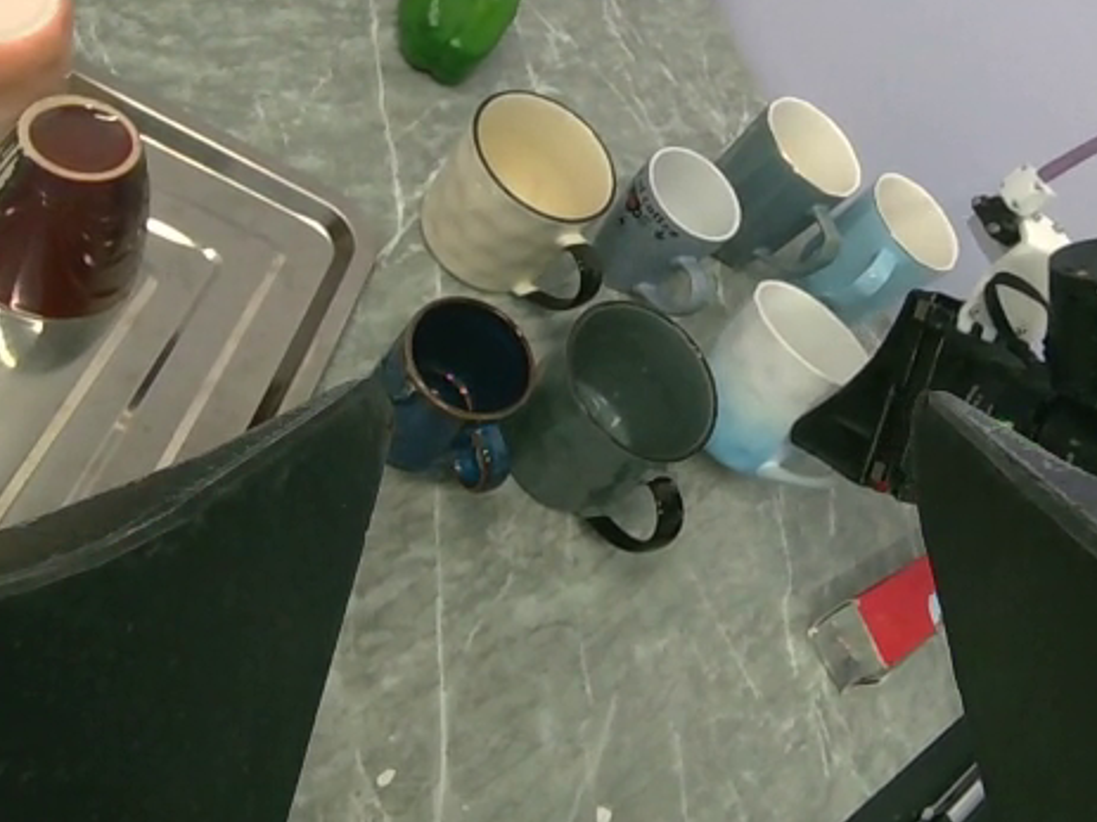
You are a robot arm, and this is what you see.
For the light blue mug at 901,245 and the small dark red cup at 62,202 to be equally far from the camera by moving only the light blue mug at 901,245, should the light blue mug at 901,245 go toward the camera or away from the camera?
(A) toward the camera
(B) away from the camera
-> A
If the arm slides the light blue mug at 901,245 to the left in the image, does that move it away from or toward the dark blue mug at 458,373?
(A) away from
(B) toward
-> B
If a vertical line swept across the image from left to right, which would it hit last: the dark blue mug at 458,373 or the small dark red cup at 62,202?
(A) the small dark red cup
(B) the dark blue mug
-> B
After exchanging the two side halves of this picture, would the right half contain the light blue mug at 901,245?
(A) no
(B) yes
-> A
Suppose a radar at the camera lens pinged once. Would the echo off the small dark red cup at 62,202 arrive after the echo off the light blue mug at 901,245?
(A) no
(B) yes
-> A
